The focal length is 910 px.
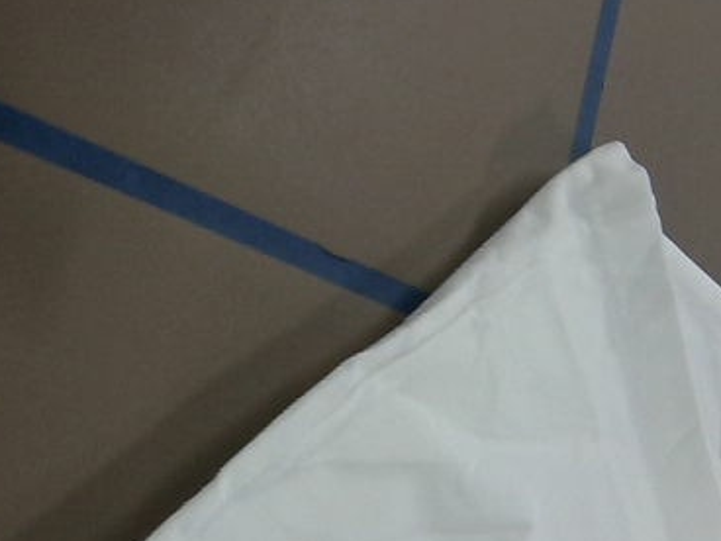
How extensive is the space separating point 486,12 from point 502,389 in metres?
0.143

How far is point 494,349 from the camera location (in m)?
0.327

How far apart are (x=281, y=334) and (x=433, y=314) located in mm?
56

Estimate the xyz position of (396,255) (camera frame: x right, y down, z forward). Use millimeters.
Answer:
(12, -5, 313)

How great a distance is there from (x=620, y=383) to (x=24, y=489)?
22.9cm

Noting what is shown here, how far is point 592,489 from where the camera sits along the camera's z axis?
35.0 cm

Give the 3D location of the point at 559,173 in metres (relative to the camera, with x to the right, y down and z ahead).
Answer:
(0.078, -0.038, 0.359)

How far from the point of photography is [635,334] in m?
0.371

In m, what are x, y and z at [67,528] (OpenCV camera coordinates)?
(-0.078, 0.069, 0.242)

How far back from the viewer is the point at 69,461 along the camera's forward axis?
0.798 ft

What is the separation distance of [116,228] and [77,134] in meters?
0.029

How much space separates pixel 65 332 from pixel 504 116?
0.613 feet

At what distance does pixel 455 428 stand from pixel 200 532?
9.7cm

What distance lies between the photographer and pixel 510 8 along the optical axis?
0.358 m

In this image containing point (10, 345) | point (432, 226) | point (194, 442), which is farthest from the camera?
point (432, 226)

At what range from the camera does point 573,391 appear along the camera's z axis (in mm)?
348

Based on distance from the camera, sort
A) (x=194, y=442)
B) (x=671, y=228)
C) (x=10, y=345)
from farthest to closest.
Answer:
(x=671, y=228)
(x=194, y=442)
(x=10, y=345)

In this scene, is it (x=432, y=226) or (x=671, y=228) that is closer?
(x=432, y=226)

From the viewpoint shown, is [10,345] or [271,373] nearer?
[10,345]

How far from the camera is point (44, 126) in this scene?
0.247 metres

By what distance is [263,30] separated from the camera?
292 millimetres

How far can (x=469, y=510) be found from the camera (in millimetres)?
311

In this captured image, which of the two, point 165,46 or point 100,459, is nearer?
point 100,459
